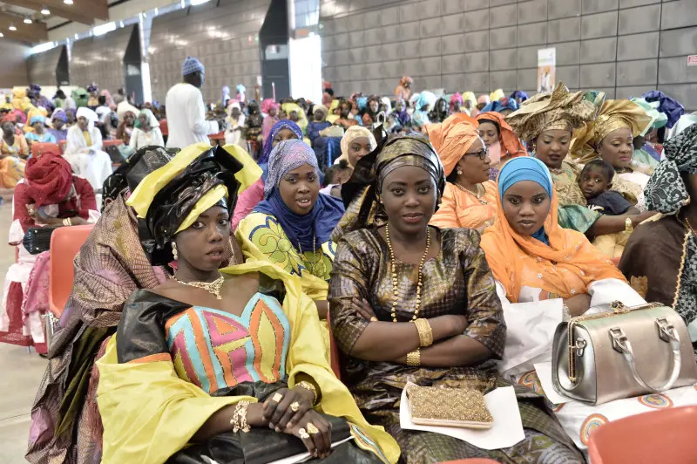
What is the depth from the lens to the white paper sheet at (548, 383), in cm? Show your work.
Edge pixels: (539, 363), (561, 404)
Actual size parallel to the image plane ≈ 16.2 cm
Size in pixels = sqrt((561 - 539)^2 + (404 - 363)^2) = 47 px
Focal length ≈ 590 px
Depth = focal length * actual size / size in pixels = 590 * 16.2 / 47 = 203.4 cm
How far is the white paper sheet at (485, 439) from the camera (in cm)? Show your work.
Edge pixels: (398, 413), (522, 419)
Actual size parallel to the image plane ≈ 37.6 cm
Size in pixels = sqrt((522 - 398)^2 + (419 - 413)^2) = 124 px
Depth = focal length * actual size / size in pixels = 590 * 37.6 / 124 = 178.9 cm
